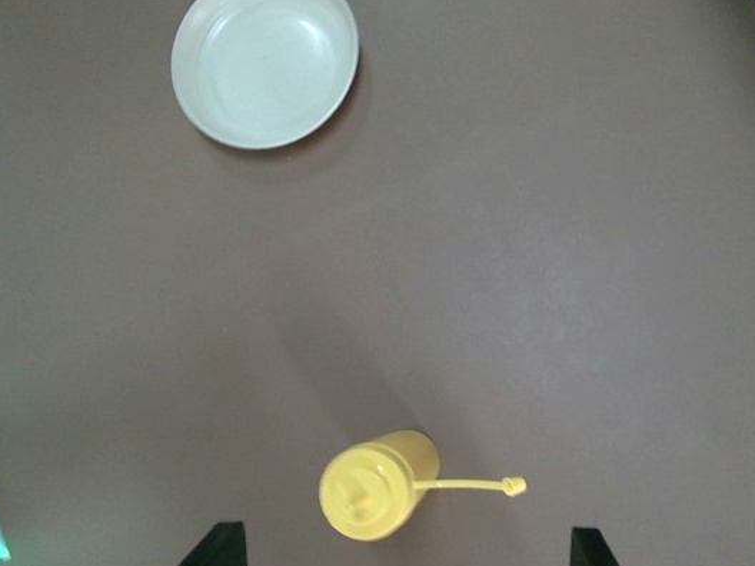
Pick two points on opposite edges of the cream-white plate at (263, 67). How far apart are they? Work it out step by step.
Actual span ≈ 19.7 cm
Edge pixels: (172, 70), (355, 70)
Span in the image = 355 − 172 = 183 px
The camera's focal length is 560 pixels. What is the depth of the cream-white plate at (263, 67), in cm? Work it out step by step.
Distance from the camera = focal length × actual span ÷ span in the image = 560 × 19.7 ÷ 183 = 60.3 cm
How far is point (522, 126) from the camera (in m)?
0.551
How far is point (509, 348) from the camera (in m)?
0.534
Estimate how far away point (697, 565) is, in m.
0.500
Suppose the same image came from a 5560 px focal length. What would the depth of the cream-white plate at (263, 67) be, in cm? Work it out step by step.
Distance from the camera = focal length × actual span ÷ span in the image = 5560 × 19.7 ÷ 183 = 598.5 cm
